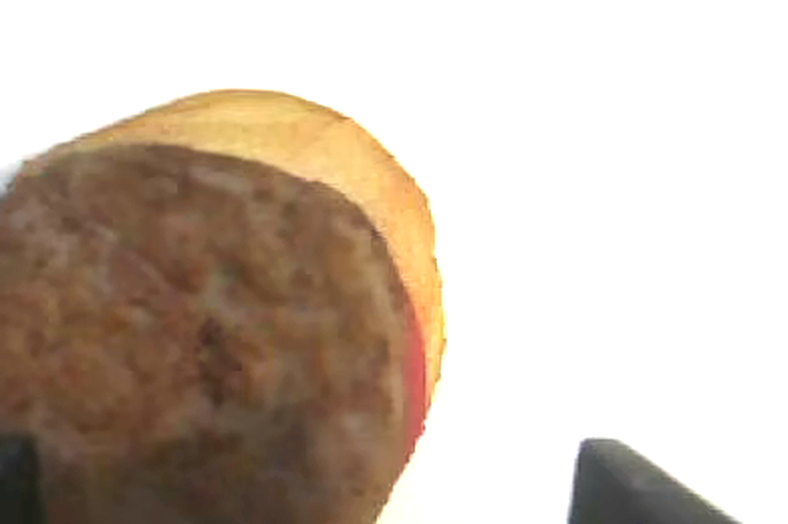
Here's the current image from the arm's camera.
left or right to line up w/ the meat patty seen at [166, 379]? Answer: Confirmed: left.
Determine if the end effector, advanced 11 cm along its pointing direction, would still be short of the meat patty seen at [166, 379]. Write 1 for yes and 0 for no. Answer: 0
